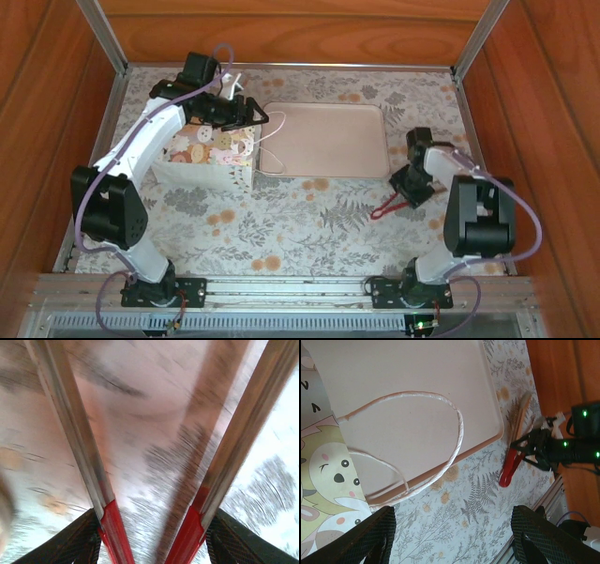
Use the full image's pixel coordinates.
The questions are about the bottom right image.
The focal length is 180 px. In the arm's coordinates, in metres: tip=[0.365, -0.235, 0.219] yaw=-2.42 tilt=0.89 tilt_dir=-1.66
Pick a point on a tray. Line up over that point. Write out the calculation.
Tray: pixel (417, 372)
Where the gripper would land: (353, 487)
Offset right in the image ≈ 0.094 m
Offset up in the image ≈ 0.199 m
Image right, in the arm's axes = (cos(yaw), sin(yaw)) = (cos(-2.42), sin(-2.42)) = (-0.751, -0.661)
Image up, in the arm's axes = (-sin(yaw), cos(yaw)) = (0.661, -0.751)
Move = offset right * image right + offset up * image up = 0.094 * (-0.751, -0.661) + 0.199 * (0.661, -0.751) = (0.061, -0.212) m
Goal = tip + move = (0.365, -0.235) + (0.061, -0.212) = (0.426, -0.447) m
Length of the move = sqrt(0.061^2 + (-0.212)^2) = 0.221 m
Already lined up (within 0.02 m)? 0.221 >= 0.02, so no
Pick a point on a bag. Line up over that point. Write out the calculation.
Bag: pixel (322, 476)
Where the gripper would land: (353, 487)
Offset right in the image ≈ -0.051 m
Offset up in the image ≈ 0.019 m
Image right, in the arm's axes = (cos(yaw), sin(yaw)) = (cos(-2.42), sin(-2.42)) = (-0.751, -0.661)
Image up, in the arm's axes = (-sin(yaw), cos(yaw)) = (0.661, -0.751)
Move = offset right * image right + offset up * image up = -0.051 * (-0.751, -0.661) + 0.019 * (0.661, -0.751) = (0.051, 0.019) m
Goal = tip + move = (0.365, -0.235) + (0.051, 0.019) = (0.416, -0.216) m
Length of the move = sqrt(0.051^2 + 0.019^2) = 0.054 m
Already lined up (within 0.02 m)? 0.054 >= 0.02, so no
